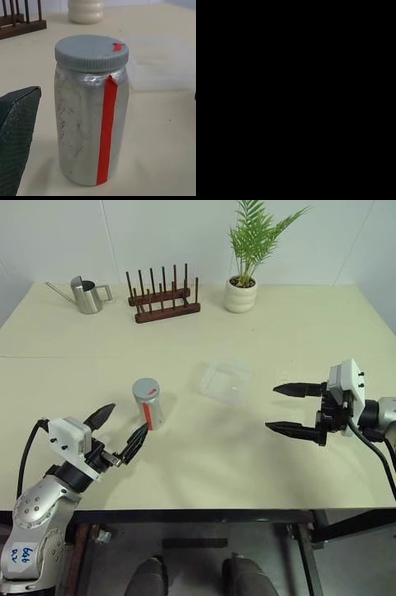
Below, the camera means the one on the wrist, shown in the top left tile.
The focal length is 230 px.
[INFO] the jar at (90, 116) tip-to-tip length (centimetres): 10.7
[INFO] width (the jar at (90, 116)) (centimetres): 4.7
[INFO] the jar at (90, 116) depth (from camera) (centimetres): 14.1
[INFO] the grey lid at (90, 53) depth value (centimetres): 13.4
